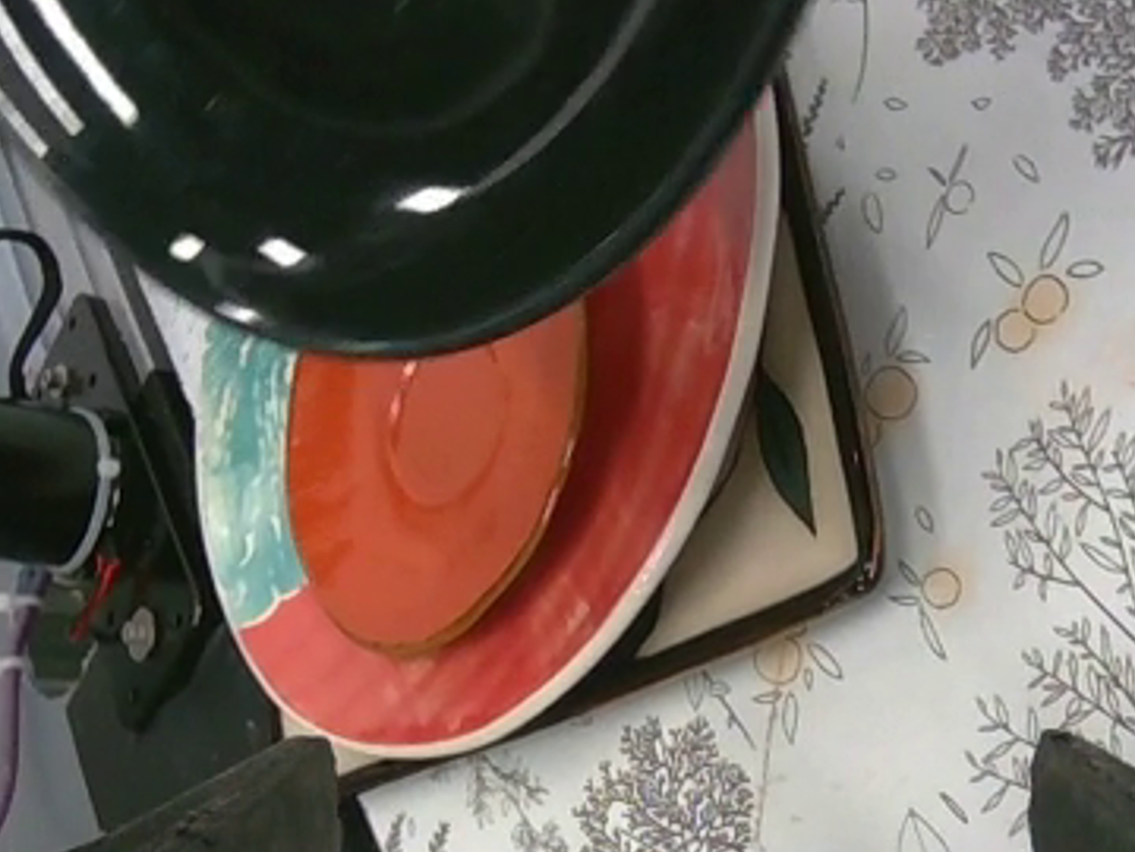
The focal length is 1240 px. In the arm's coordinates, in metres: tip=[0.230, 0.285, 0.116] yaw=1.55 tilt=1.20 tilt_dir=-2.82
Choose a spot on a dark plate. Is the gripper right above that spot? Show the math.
Dark plate: pixel (383, 86)
Spot straight below the gripper: (1054, 792)
Error right in the image: about -0.012 m
Error up in the image: about 0.077 m
Image right, in the arm's axes = (cos(yaw), sin(yaw)) = (cos(1.55), sin(1.55)) = (0.021, 1.000)
Image up, in the arm's axes = (-sin(yaw), cos(yaw)) = (-1.000, 0.021)
Move = error right * image right + error up * image up = -0.012 * (0.021, 1.000) + 0.077 * (-1.000, 0.021) = (-0.077, -0.010) m
Target = tip + move = (0.230, 0.285) + (-0.077, -0.010) = (0.153, 0.275) m
Length of the move = sqrt((-0.077)^2 + (-0.010)^2) = 0.078 m
Lined up (within 0.02 m)? 0.078 >= 0.02, so no
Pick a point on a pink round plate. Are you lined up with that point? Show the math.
Pink round plate: pixel (676, 323)
Spot straight below the gripper: (1054, 792)
Error right in the image: about -0.066 m
Error up in the image: about 0.101 m
Image right, in the arm's axes = (cos(yaw), sin(yaw)) = (cos(1.55), sin(1.55)) = (0.021, 1.000)
Image up, in the arm's axes = (-sin(yaw), cos(yaw)) = (-1.000, 0.021)
Move = error right * image right + error up * image up = -0.066 * (0.021, 1.000) + 0.101 * (-1.000, 0.021) = (-0.102, -0.064) m
Target = tip + move = (0.230, 0.285) + (-0.102, -0.064) = (0.128, 0.221) m
Length of the move = sqrt((-0.102)^2 + (-0.064)^2) = 0.120 m
Lined up (within 0.02 m)? 0.120 >= 0.02, so no
